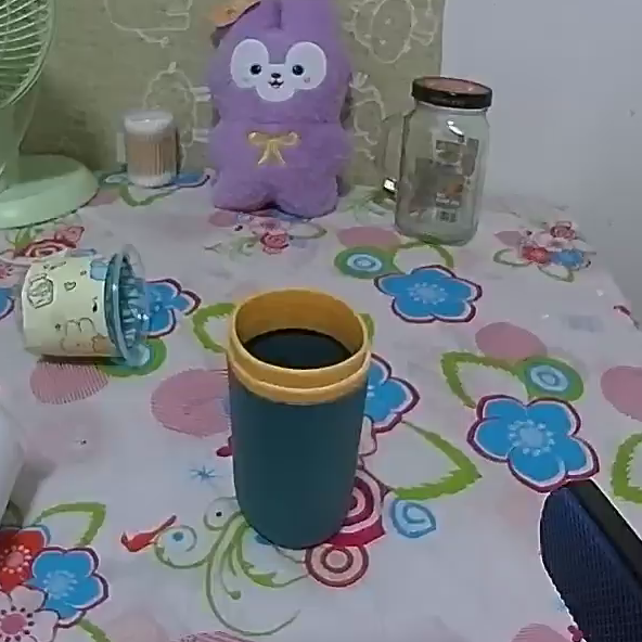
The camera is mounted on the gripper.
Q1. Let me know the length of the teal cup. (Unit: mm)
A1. Approximately 122 mm.

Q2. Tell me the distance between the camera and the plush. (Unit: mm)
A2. Approximately 603 mm.

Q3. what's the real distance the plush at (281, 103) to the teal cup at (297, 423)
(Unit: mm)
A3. Approximately 413 mm.

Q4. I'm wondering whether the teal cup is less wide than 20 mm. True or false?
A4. False.

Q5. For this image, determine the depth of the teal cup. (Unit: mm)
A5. Approximately 257 mm.

